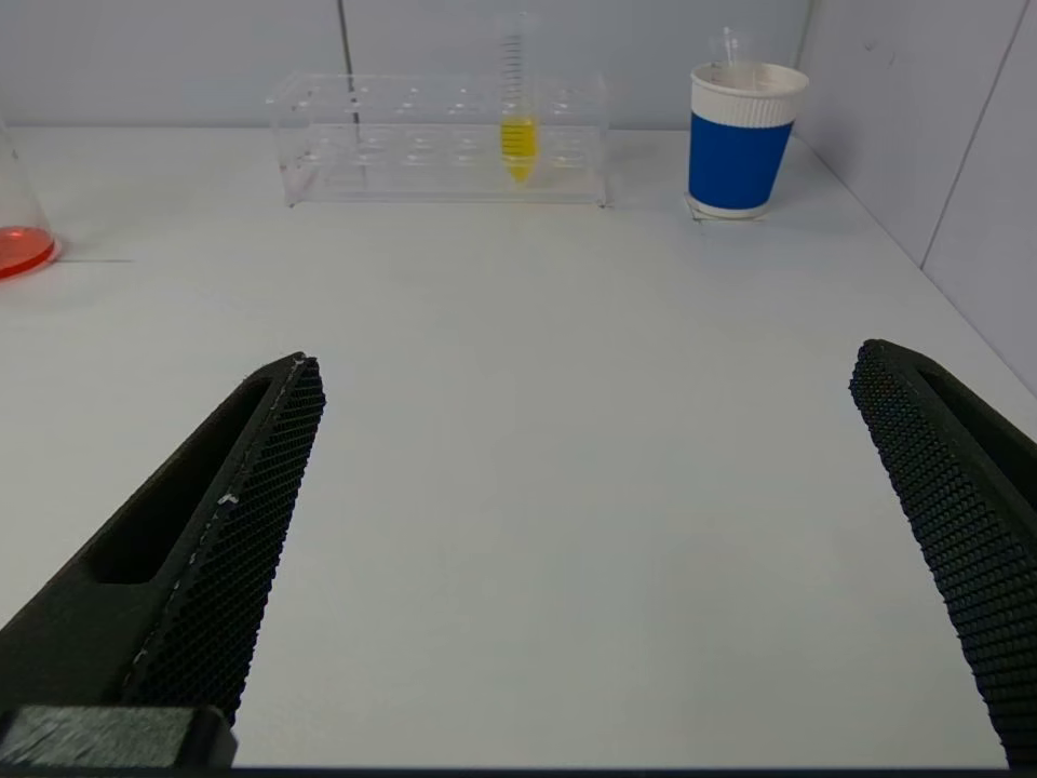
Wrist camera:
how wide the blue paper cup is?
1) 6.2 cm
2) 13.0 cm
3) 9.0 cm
1)
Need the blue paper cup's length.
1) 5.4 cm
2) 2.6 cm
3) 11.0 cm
3)
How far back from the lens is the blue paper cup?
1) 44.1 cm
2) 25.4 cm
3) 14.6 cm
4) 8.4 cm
1)
